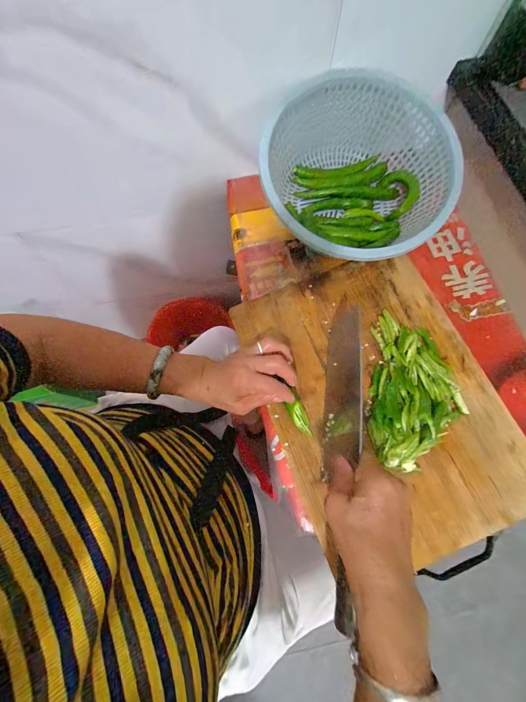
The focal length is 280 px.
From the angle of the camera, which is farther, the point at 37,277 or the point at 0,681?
the point at 37,277

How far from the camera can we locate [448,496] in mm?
342

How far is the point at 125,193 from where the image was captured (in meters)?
0.578

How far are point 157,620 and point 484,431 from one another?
40.7 centimetres

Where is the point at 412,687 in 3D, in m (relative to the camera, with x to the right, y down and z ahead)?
(0.094, 0.211, 0.176)

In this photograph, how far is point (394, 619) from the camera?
0.195 m

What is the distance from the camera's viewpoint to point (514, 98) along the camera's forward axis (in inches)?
15.72

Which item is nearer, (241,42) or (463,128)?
(241,42)

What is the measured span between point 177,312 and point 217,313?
0.130 meters

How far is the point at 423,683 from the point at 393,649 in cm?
2.2

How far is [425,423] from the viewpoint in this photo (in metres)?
0.356

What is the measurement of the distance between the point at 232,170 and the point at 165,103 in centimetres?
15.9

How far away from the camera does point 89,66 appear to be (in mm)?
374

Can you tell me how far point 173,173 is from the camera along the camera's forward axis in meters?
0.558

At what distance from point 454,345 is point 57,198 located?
748 mm

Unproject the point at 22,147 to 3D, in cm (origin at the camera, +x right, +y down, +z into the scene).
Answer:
(-39.0, -33.0, 45.6)

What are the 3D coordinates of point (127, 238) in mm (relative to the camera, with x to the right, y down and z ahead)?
(-328, -272, 680)

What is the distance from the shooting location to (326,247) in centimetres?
37.7

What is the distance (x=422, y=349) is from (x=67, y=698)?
1.433ft

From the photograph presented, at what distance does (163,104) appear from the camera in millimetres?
437

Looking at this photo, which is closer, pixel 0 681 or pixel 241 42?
pixel 0 681

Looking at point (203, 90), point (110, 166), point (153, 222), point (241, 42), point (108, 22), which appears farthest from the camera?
point (153, 222)

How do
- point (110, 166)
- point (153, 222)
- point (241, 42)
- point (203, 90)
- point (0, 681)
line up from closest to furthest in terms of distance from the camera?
point (0, 681), point (241, 42), point (203, 90), point (110, 166), point (153, 222)
